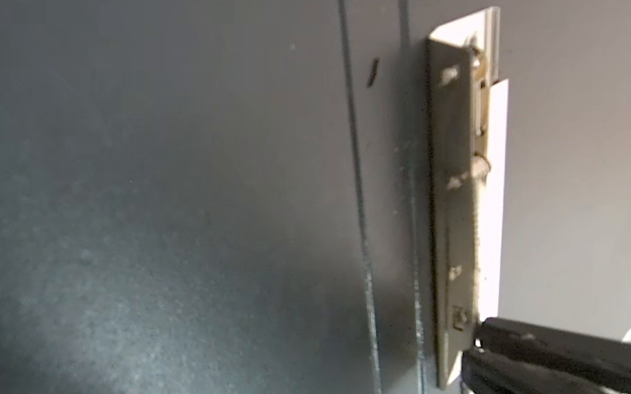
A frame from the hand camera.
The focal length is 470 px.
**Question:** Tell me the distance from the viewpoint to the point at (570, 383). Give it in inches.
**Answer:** 4.6 in.

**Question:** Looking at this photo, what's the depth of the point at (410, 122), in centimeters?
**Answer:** 12.2 cm.

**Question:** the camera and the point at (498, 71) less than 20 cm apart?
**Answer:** Yes.

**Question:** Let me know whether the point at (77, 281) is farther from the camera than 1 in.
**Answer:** Yes.

